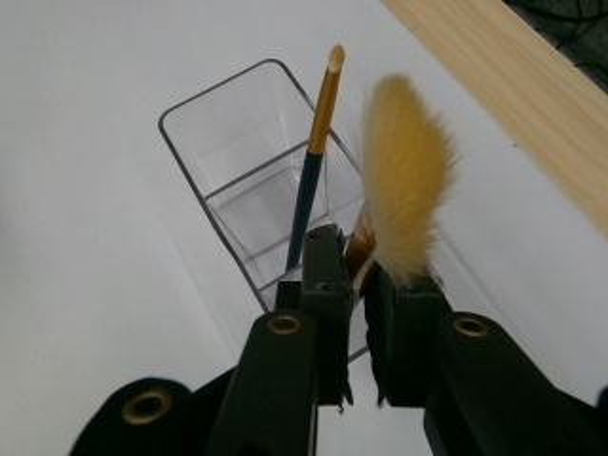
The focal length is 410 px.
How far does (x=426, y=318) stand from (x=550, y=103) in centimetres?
31.0

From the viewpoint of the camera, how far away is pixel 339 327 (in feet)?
0.259

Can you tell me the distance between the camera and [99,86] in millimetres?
315

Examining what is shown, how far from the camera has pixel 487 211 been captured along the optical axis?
0.861 ft

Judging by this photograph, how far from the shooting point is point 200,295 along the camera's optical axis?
0.838 feet

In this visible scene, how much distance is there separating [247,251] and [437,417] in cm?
19.9

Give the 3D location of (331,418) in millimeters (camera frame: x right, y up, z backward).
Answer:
(15, -105, -227)

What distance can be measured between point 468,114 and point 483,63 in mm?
72

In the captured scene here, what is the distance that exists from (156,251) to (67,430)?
112 mm

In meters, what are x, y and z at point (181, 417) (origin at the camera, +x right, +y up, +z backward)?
(-0.016, -0.025, -0.055)

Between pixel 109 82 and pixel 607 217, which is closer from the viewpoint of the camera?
pixel 607 217

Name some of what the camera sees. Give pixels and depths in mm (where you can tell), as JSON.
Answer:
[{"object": "wooden strip", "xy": [557, 124], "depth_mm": 306}, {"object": "clear plastic holder", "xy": [234, 143]}]

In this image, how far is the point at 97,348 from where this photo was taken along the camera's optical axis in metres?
0.250

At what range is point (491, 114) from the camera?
0.287 metres

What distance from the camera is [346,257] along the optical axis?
98 mm

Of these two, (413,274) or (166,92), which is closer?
(413,274)

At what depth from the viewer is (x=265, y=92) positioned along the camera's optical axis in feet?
0.989

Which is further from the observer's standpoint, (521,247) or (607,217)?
(607,217)
